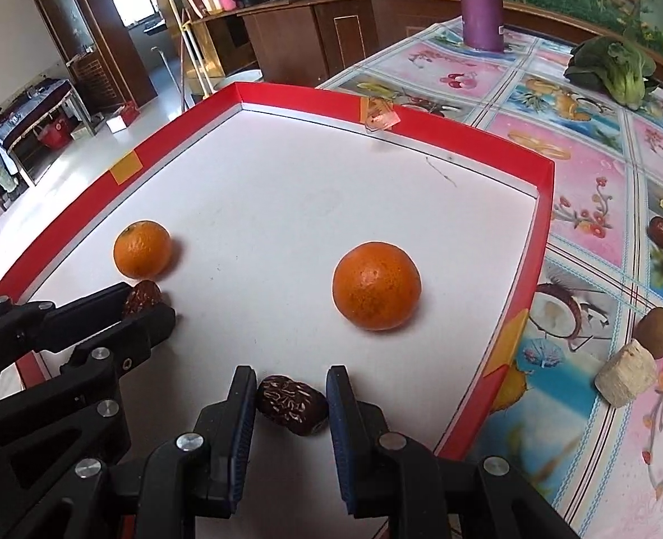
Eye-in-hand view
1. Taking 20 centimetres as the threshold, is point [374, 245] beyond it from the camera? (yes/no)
no
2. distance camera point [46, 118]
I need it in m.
I'd estimate 2.554 metres.
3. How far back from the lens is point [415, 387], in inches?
4.9 inches from the camera.
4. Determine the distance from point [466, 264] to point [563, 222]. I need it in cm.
Close to 8.2 centimetres.
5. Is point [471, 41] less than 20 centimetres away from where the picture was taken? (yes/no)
no
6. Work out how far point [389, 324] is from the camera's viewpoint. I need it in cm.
The depth is 12.7 centimetres.
